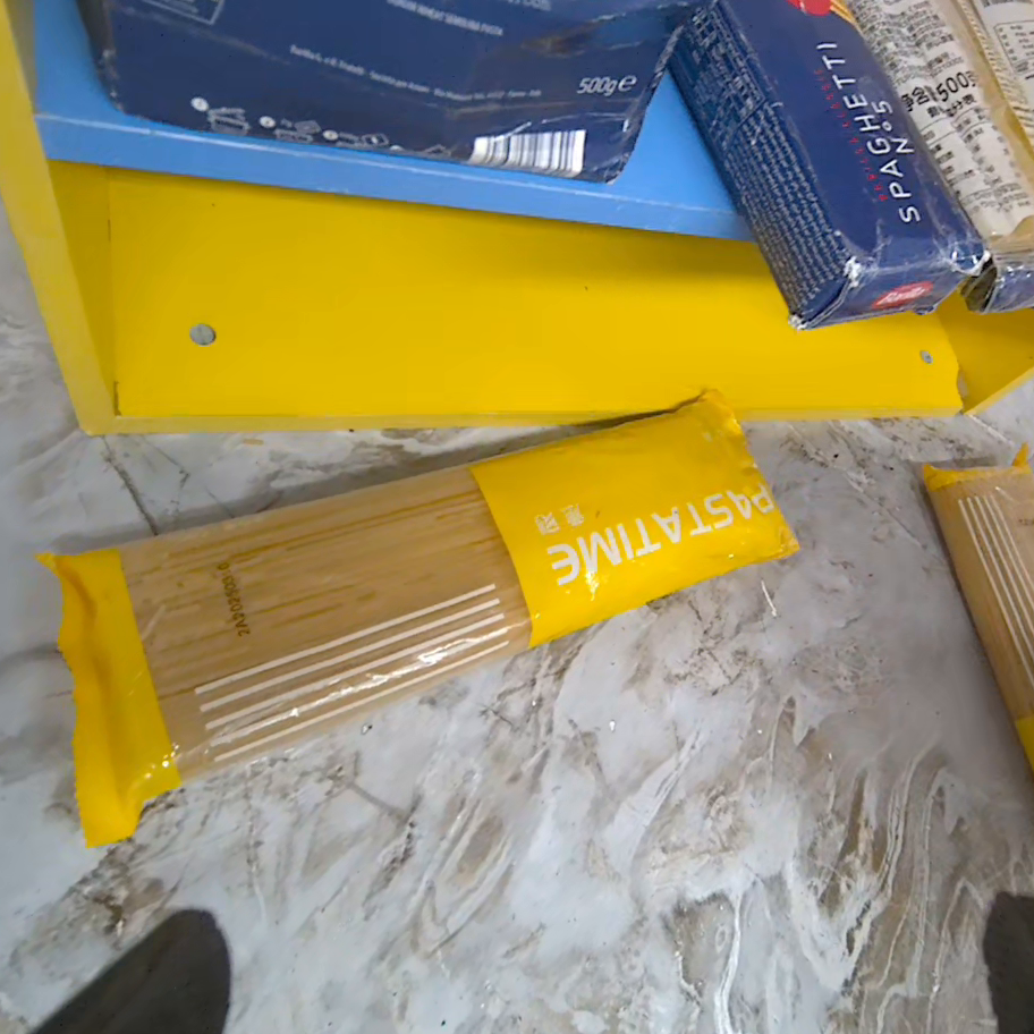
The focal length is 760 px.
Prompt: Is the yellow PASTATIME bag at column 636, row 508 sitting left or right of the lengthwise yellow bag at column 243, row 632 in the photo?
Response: Right

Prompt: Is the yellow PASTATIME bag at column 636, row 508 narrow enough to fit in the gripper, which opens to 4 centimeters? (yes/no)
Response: No

